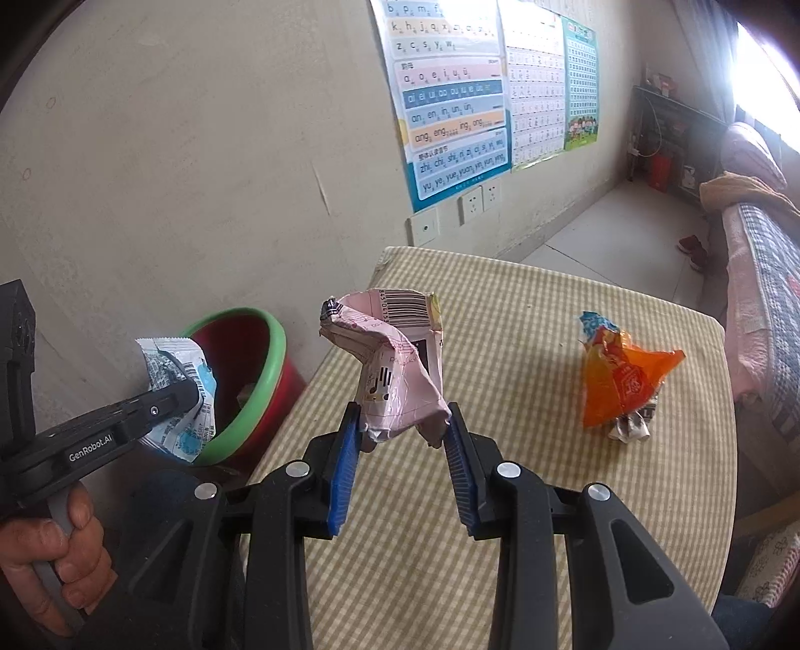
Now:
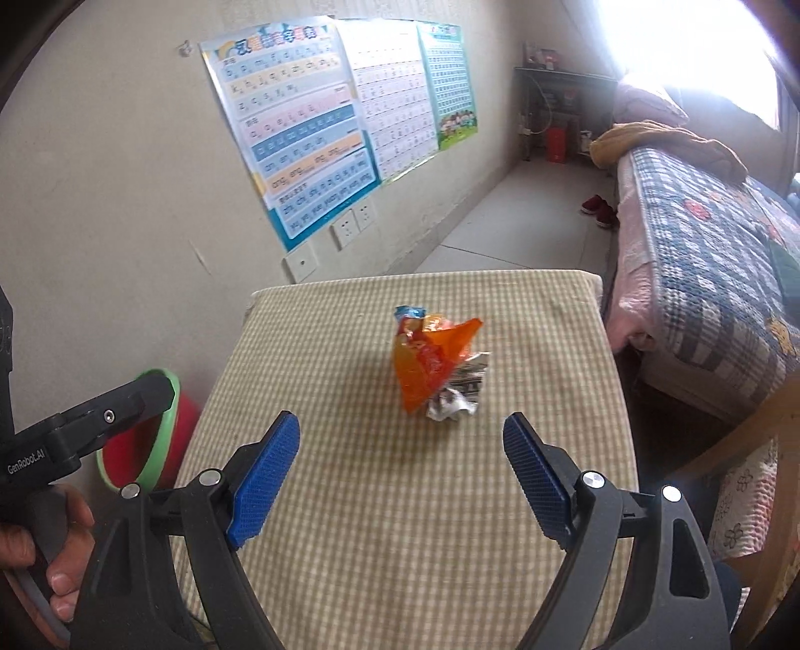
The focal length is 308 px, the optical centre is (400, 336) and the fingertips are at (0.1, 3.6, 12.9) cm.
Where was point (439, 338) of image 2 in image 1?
[638, 359]
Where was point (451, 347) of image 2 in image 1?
[654, 373]
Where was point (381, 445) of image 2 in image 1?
[556, 457]
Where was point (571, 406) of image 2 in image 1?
[706, 447]
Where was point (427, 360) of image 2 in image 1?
[623, 379]
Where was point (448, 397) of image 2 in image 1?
[635, 420]
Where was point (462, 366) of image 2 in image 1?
[655, 393]
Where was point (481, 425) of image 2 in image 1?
[645, 452]
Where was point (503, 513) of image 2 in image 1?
[665, 541]
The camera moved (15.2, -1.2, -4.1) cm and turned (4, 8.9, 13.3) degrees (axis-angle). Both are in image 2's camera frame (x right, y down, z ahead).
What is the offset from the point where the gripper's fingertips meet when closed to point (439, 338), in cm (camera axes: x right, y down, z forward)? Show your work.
Same point in image 1: (638, 359)
Lens distortion: too large to triangulate
Depth by eye ≈ 29.0 cm
Right of the camera = (x − centre x) × depth / focal length = (439 − 400) × 29.0 / 308 = 3.7 cm
Down from the camera = (y − centre y) × depth / focal length = (338 − 336) × 29.0 / 308 = 0.2 cm
Offset = (right, down, depth) − fingertips = (3.7, 0.2, 29.0) − (0.1, 3.6, 12.9) = (3.6, -3.4, 16.1) cm
Between the fingers? no
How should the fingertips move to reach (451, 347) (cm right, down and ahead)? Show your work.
Same point in image 1: (654, 373)
Lens distortion: too large to triangulate
Depth by eye ≈ 27.8 cm
Right of the camera = (x − centre x) × depth / focal length = (451 − 400) × 27.8 / 308 = 4.6 cm
Down from the camera = (y − centre y) × depth / focal length = (347 − 336) × 27.8 / 308 = 1.0 cm
Offset = (right, down, depth) − fingertips = (4.6, 1.0, 27.8) − (0.1, 3.6, 12.9) = (4.5, -2.6, 14.9) cm
Between the fingers? no
